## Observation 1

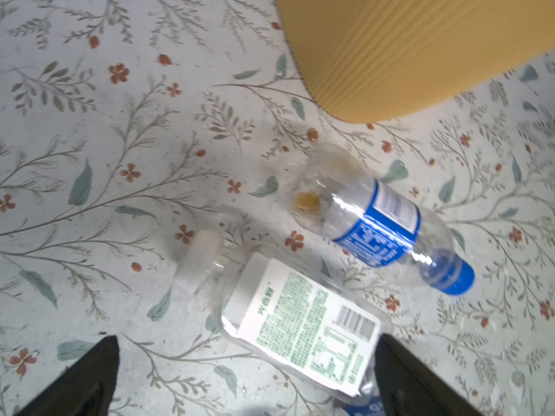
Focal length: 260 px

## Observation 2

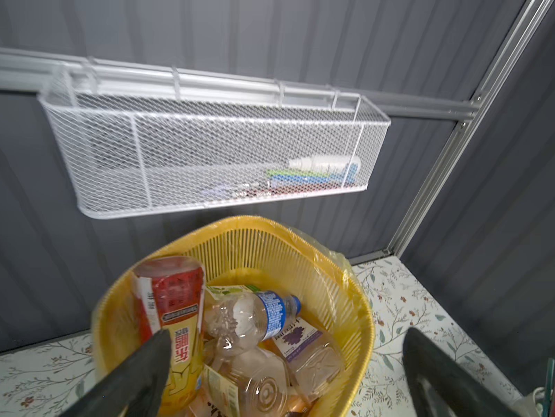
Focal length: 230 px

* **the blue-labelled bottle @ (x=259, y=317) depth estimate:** 29 cm
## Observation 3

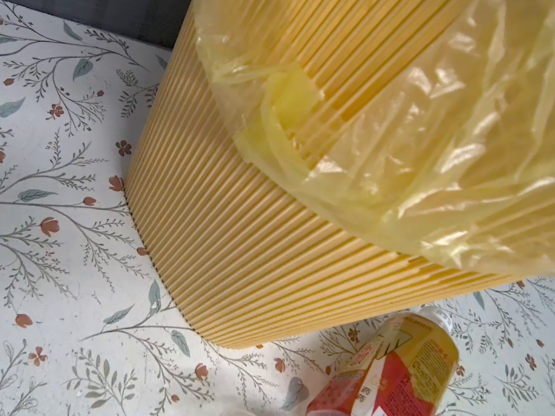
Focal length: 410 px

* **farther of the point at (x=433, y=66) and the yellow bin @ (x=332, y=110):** the yellow bin @ (x=332, y=110)
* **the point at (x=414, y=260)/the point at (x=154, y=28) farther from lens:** the point at (x=154, y=28)
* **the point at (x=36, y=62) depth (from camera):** 35 cm
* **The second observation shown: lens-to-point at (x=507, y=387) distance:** 51 cm
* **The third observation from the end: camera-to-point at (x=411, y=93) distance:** 20 cm
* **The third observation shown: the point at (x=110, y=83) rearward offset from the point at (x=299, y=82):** 22 cm
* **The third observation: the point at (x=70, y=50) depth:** 38 cm
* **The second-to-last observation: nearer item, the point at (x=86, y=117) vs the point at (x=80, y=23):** the point at (x=86, y=117)
